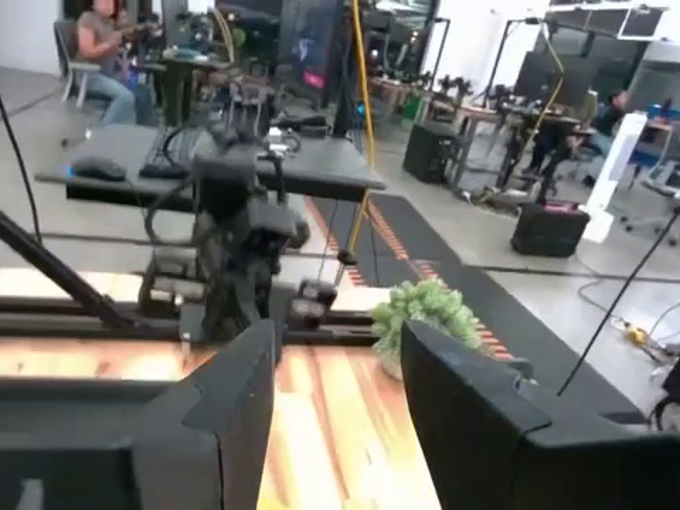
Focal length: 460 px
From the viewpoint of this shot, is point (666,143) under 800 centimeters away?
yes

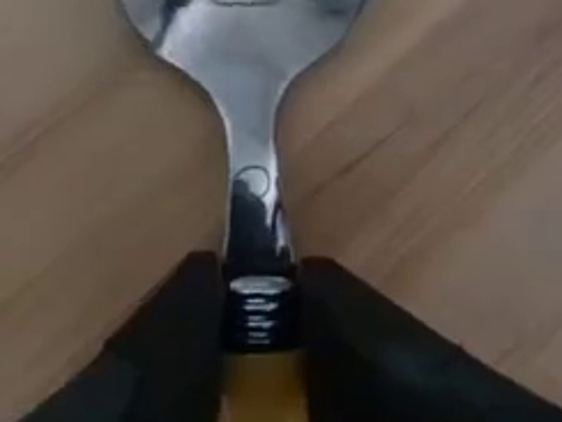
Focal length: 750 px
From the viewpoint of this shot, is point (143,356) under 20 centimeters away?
yes

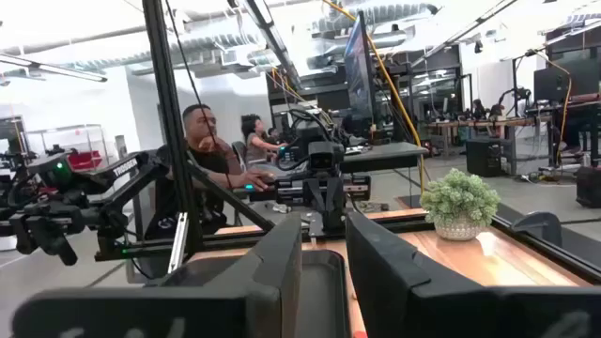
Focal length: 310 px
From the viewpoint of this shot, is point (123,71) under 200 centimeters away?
no

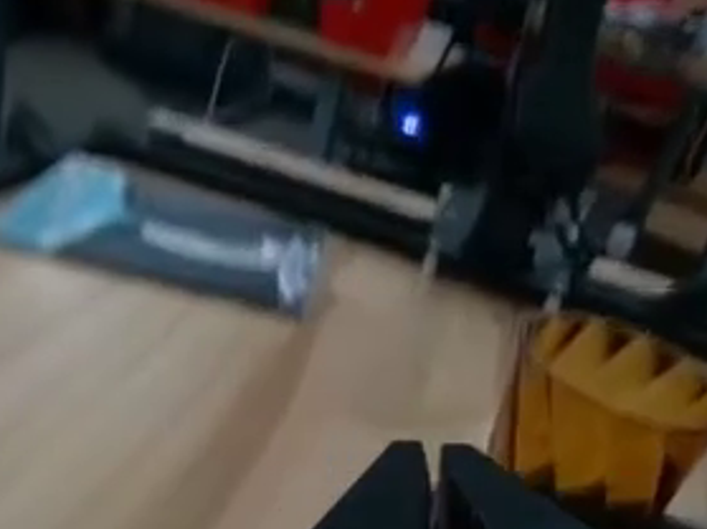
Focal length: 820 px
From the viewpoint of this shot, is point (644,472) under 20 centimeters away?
no

